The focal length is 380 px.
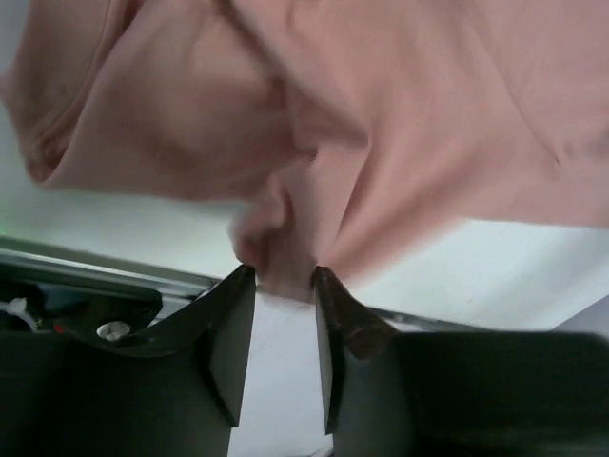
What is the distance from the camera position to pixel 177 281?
0.820 feet

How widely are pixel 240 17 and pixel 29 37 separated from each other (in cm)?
7.3

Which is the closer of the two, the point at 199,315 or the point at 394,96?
the point at 199,315

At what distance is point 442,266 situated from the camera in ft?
1.191

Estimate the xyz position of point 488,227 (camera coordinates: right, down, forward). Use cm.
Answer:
(17.4, -0.5, 33.7)

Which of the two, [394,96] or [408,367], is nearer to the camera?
[408,367]

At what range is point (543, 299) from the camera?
0.551 meters

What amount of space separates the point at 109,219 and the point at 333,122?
0.127 meters

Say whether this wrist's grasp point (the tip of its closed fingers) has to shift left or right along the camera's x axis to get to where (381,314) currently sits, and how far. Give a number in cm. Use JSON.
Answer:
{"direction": "right", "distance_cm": 2.6}

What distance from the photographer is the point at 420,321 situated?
1.473ft

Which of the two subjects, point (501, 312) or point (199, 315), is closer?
point (199, 315)

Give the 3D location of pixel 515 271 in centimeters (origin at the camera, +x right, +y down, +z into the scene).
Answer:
(25.6, 4.7, 43.6)

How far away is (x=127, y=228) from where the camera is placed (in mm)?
206

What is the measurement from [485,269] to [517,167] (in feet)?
0.531

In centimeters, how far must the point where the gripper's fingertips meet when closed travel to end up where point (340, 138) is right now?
7.6

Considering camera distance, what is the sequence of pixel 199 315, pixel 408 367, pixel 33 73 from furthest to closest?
pixel 33 73 → pixel 199 315 → pixel 408 367

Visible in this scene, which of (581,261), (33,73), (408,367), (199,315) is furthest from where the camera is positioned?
(581,261)

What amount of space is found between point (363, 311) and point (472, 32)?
165 millimetres

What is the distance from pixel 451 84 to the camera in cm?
20.2

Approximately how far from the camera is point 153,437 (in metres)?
0.070

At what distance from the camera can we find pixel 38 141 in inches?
5.83

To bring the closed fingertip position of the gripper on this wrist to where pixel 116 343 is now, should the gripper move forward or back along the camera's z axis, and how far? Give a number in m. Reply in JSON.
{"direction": "back", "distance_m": 0.074}

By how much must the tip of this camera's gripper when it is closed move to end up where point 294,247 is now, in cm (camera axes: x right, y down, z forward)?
(0.4, -1.0, 1.9)

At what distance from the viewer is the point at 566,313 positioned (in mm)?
658

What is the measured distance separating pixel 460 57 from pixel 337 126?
7.7cm

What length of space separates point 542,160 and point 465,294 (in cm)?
20.0

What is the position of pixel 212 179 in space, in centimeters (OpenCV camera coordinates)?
(-4.3, -2.6, 18.8)
